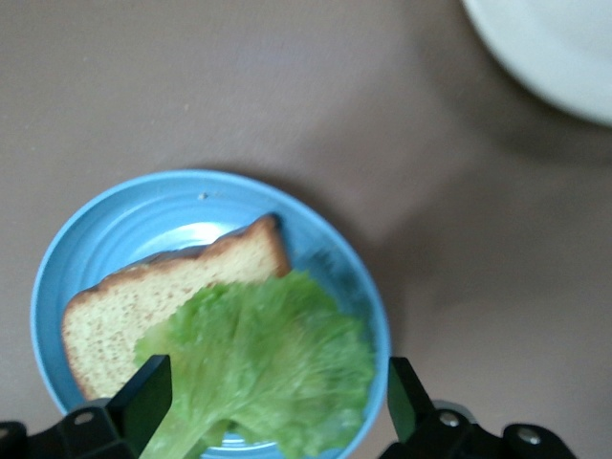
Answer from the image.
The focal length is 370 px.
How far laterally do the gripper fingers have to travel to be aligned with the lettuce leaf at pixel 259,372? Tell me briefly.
Roughly 0.5 inches left.
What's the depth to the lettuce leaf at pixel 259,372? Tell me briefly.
Its depth is about 6.9 inches.
